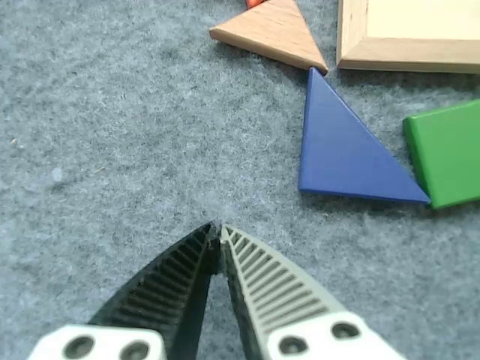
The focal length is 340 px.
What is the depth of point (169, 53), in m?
0.139
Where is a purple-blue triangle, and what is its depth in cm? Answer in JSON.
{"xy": [343, 161], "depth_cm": 12.2}
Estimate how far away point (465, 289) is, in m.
0.126
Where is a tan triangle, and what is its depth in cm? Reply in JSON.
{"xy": [272, 30], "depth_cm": 12.7}
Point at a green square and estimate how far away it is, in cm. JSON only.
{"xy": [442, 136], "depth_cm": 12.1}
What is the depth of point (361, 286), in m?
0.128
